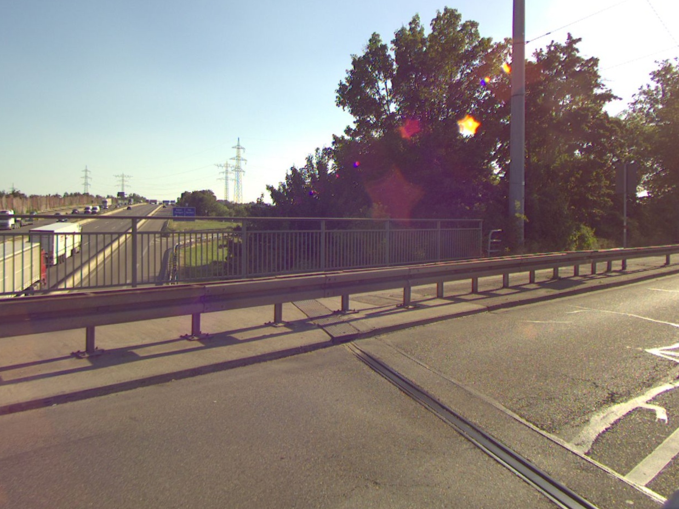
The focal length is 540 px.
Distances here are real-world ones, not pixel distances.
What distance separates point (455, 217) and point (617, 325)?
11.5m

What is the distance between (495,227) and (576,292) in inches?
304

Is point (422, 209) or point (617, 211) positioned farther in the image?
point (617, 211)

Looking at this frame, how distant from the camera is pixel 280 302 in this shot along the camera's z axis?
6935mm

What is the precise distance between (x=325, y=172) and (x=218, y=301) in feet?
52.7

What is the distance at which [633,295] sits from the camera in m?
12.5

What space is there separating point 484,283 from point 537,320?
12.5 ft

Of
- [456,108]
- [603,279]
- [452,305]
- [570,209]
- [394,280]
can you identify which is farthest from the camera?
[570,209]

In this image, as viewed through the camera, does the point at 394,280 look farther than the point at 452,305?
No

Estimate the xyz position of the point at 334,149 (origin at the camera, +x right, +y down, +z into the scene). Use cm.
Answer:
(-25, -478, 2585)

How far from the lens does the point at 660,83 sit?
204 feet

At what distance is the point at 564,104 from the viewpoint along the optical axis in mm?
29752

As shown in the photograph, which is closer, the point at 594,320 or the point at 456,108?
the point at 594,320

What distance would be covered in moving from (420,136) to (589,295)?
13.7m

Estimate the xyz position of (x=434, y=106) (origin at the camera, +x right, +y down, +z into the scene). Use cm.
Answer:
(426, -650, 2535)

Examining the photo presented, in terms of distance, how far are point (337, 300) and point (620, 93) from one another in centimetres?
2522

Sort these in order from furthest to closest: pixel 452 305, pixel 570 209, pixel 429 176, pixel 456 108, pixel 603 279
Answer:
pixel 570 209, pixel 456 108, pixel 429 176, pixel 603 279, pixel 452 305

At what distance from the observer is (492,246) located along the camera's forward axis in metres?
18.9

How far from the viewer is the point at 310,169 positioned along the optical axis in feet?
76.1

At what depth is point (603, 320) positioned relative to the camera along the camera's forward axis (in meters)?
9.19

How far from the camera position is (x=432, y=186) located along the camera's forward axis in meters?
22.2

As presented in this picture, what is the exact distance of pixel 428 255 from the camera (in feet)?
53.6

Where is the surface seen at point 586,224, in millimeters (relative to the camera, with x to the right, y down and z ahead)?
(10798, -1355, 26008)
